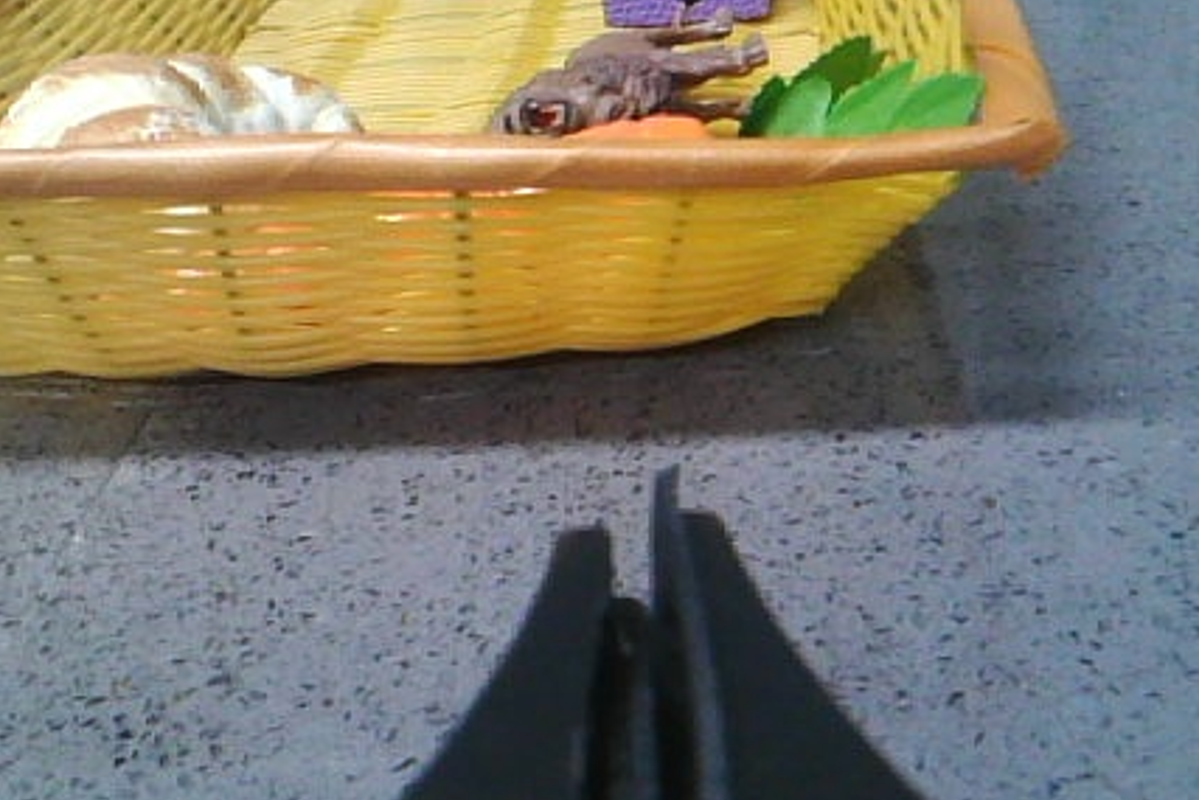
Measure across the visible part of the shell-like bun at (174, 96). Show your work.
True size ≈ 8.1 cm
Edge pixels: (13, 105), (324, 89)
Size in the image = sqrt((324 - 13)^2 + (105 - 89)^2) = 311 px
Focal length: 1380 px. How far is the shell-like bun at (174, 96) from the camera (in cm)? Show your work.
Depth = focal length * true size / size in the image = 1380 * 8.1 / 311 = 35.9 cm
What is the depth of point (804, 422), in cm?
28.5
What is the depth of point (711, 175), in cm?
24.1
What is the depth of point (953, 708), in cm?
21.3
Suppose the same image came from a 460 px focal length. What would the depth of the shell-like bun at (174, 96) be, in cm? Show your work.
Depth = focal length * true size / size in the image = 460 * 8.1 / 311 = 12.0 cm
